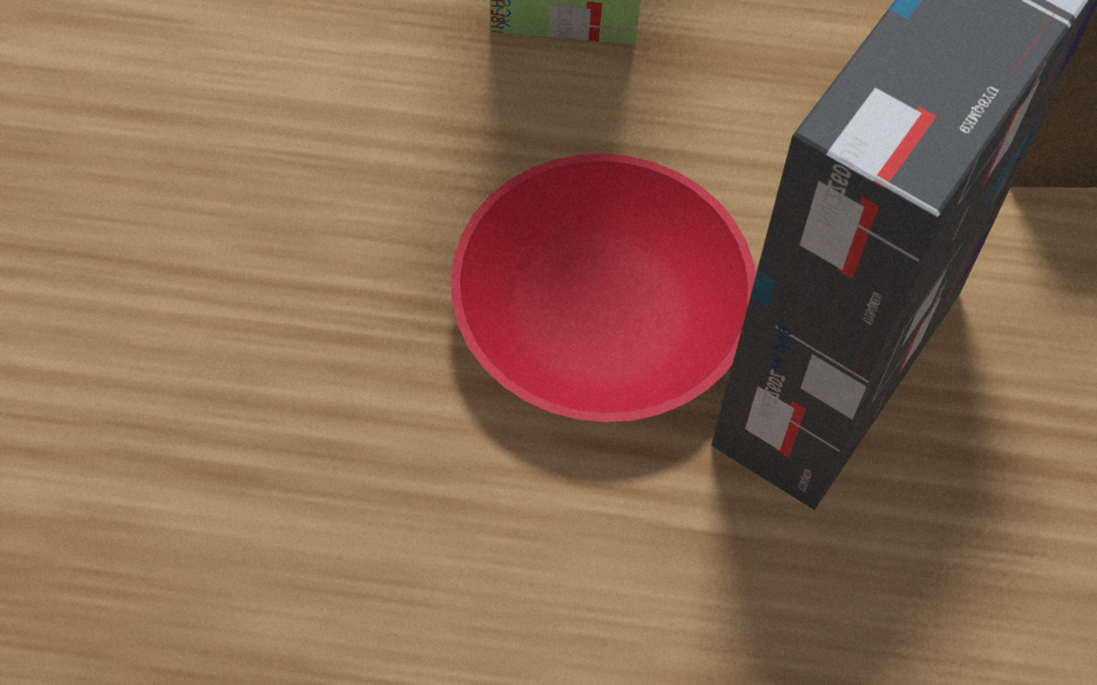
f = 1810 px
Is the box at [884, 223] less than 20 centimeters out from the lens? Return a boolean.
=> False
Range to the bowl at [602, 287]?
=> 60.0 centimeters
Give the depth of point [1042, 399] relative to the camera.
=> 59.0 centimeters
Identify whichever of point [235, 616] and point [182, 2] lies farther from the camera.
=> Point [182, 2]
